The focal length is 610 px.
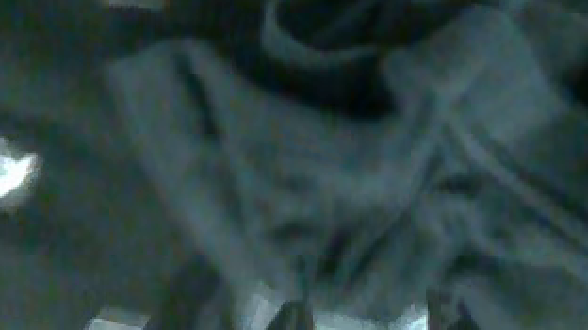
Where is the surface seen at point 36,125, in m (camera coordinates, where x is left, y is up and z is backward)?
(0.060, 0.010, -0.149)

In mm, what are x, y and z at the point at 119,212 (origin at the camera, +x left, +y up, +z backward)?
(43, -11, -158)

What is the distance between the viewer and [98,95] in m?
0.147

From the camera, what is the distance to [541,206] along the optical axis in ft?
0.429

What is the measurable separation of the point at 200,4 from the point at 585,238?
10.4 centimetres

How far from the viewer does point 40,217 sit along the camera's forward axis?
15.8 centimetres

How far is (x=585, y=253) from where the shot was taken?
13.2 cm

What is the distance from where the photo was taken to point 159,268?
0.538ft

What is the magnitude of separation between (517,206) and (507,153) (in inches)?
0.48

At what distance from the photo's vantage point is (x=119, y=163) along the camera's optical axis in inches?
6.02

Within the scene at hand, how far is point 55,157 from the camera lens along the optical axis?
0.152 metres

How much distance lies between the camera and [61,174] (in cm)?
15.4

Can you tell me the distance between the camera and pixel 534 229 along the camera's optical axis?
5.24 inches

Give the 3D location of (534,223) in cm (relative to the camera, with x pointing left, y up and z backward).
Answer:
(-5.3, -1.3, -13.3)
